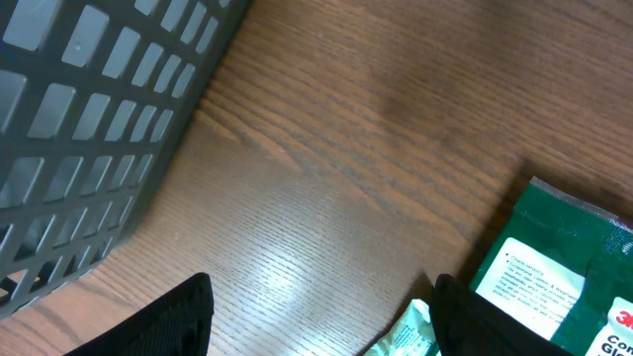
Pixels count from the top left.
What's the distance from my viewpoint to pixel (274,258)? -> Estimated at 280 mm.
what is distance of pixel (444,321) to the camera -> I'd say 85 mm.
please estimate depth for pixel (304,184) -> The camera is 273 mm from pixel (304,184).
